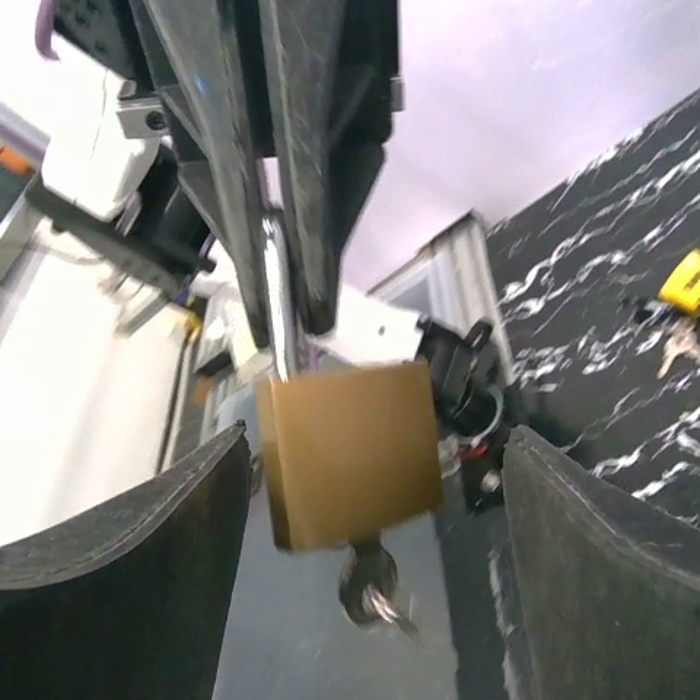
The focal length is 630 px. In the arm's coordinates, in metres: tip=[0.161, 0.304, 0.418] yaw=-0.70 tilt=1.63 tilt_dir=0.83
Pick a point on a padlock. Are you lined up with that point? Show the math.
Padlock: pixel (349, 454)
Where the gripper would land, going straight down: right of the image
Gap right in the image ≈ 0.016 m (as if seen from straight overhead; perspective puts the point's pixel left of the landing spot)
Gap up in the image ≈ -0.024 m
Image right, in the arm's axes = (cos(yaw), sin(yaw)) = (cos(-0.70), sin(-0.70)) = (0.765, -0.644)
Image up, in the arm's axes = (-sin(yaw), cos(yaw)) = (0.644, 0.765)
Move = gap right × image right + gap up × image up = 0.016 × (0.765, -0.644) + (-0.024) × (0.644, 0.765) = (-0.003, -0.029) m
New position = tip + move = (0.161, 0.304) + (-0.003, -0.029) = (0.158, 0.275) m
Length of the move = √((-0.003)² + (-0.029)²) = 0.029 m
Lined up (within 0.02 m)? 0.029 ≥ 0.02, so no
